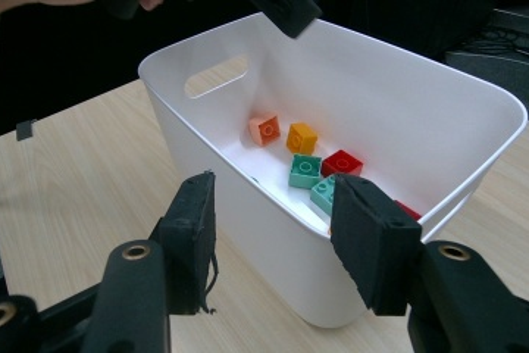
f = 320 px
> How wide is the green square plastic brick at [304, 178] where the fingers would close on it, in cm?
3.0
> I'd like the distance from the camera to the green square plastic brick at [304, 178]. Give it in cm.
34.0
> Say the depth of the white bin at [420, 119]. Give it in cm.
27.2
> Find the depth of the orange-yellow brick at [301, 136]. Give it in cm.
36.7
